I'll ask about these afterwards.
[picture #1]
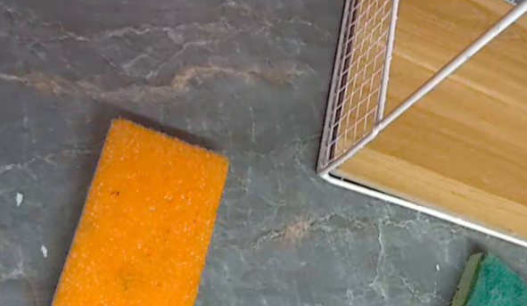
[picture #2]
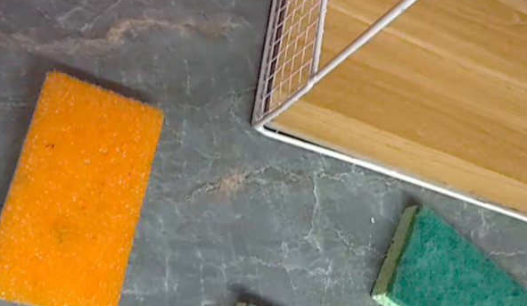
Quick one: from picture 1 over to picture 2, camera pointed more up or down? Down
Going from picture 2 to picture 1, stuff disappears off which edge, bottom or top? Bottom
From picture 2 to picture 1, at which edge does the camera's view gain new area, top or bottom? Top
